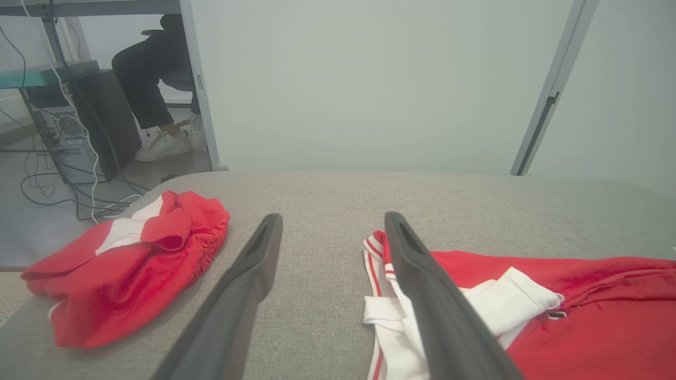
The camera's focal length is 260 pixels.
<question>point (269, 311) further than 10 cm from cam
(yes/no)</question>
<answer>Yes</answer>
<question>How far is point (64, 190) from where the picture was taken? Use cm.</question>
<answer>117 cm</answer>
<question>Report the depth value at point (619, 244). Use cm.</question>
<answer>33 cm</answer>
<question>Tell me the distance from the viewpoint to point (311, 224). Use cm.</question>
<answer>35 cm</answer>
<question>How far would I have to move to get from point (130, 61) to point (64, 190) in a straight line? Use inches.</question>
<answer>28 in</answer>
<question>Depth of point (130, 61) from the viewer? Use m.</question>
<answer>1.24 m</answer>
